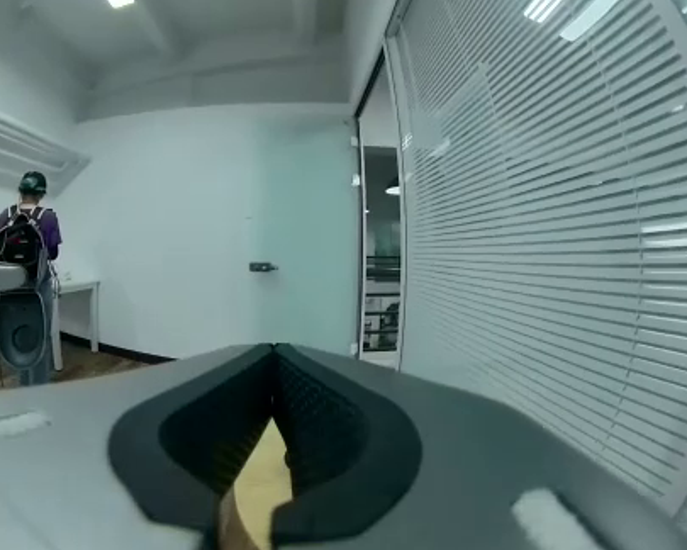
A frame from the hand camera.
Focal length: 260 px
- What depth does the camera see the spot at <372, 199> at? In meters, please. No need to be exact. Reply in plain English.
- The photo places the spot at <372, 199> at a depth of 2.9 metres.
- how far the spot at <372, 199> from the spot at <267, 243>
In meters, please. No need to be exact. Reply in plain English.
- The vector from the spot at <372, 199> to the spot at <267, 243> has a length of 1.4 metres.
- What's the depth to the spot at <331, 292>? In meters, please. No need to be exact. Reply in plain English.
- The estimated depth of the spot at <331, 292> from the camera is 2.1 metres.
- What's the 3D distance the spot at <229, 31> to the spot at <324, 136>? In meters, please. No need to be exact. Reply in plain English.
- The real-world distance between the spot at <229, 31> and the spot at <324, 136> is approximately 1.6 metres.
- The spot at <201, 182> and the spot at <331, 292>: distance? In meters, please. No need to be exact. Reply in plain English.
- From the spot at <201, 182> to the spot at <331, 292> it is 1.5 metres.
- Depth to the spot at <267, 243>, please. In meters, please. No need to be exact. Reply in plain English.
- From the viewpoint of this photo, the spot at <267, 243> is 2.0 metres away.
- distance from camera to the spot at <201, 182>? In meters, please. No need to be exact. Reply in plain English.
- Measured from the camera, the spot at <201, 182> is 1.8 metres away.
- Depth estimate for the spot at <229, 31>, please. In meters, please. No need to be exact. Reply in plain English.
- The spot at <229, 31> appears at a camera distance of 1.7 metres.
